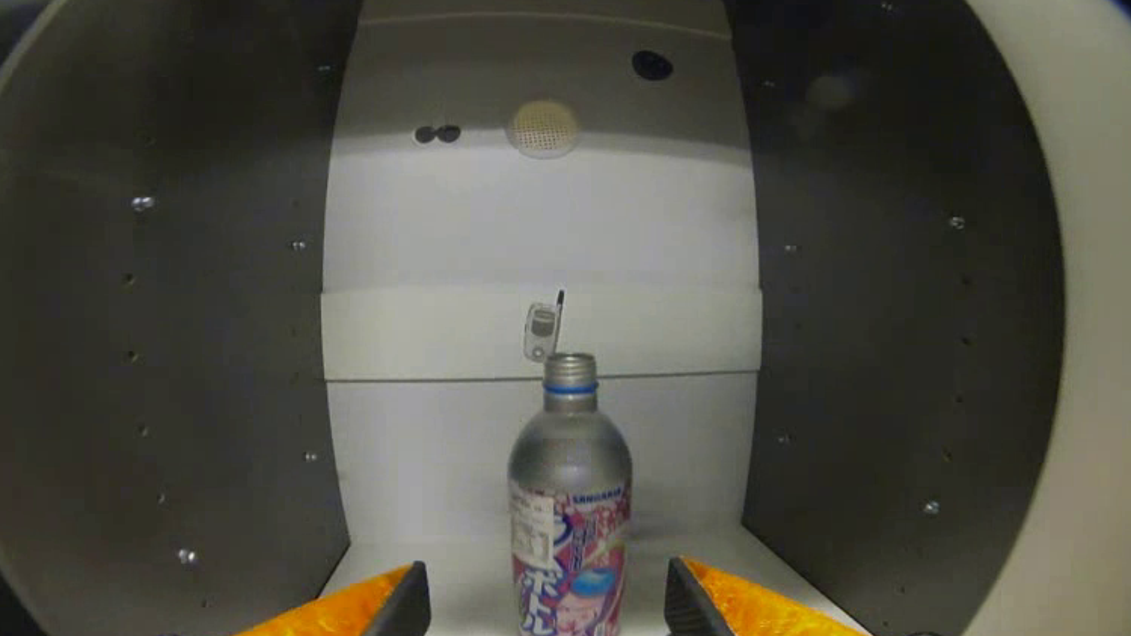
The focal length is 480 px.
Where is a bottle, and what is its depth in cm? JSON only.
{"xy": [570, 519], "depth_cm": 20.3}
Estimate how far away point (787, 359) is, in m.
0.317
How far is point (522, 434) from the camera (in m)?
0.219
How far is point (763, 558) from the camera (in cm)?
31.7
